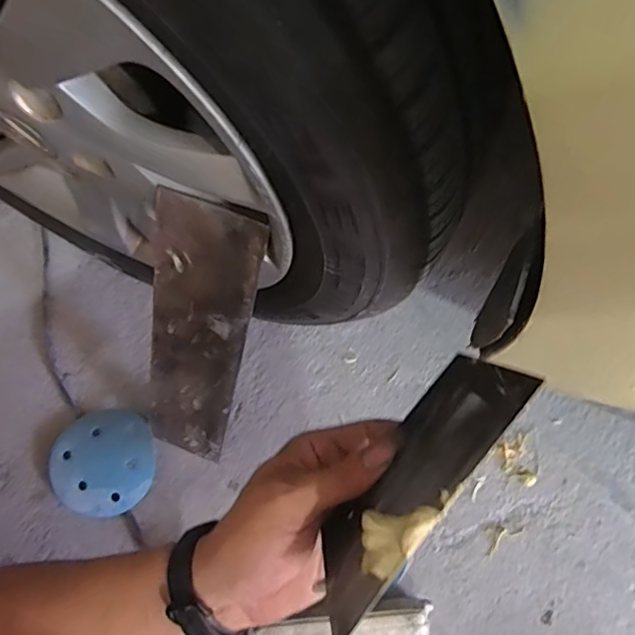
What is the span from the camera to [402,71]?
9.24 inches

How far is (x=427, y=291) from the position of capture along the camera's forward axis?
27.16 inches

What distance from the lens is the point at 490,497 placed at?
24.30 inches

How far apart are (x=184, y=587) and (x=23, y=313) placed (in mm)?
486

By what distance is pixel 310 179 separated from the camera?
0.280 meters

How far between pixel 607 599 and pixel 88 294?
67.8 centimetres

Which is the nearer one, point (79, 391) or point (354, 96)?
point (354, 96)

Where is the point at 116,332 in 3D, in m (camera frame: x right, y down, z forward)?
(-0.238, 0.018, 0.663)

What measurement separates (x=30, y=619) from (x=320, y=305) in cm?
27.8

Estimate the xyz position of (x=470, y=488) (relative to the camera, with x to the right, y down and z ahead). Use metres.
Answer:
(0.171, 0.191, 0.619)

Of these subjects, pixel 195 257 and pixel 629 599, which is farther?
pixel 629 599

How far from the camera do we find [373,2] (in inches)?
8.34

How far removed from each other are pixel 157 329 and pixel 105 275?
227mm

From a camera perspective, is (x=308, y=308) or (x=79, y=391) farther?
(x=79, y=391)

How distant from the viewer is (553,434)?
2.100 ft

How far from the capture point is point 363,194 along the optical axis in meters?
0.285

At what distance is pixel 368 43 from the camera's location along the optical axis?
22.0 cm

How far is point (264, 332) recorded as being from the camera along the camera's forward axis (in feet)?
2.201

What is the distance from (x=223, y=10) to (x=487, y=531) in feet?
1.878

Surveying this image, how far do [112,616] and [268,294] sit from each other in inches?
10.63

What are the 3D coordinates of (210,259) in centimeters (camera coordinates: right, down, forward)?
(-8.4, -4.6, 43.5)

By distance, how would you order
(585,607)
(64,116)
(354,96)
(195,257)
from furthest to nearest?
1. (585,607)
2. (195,257)
3. (64,116)
4. (354,96)

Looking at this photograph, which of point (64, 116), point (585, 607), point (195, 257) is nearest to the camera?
point (64, 116)
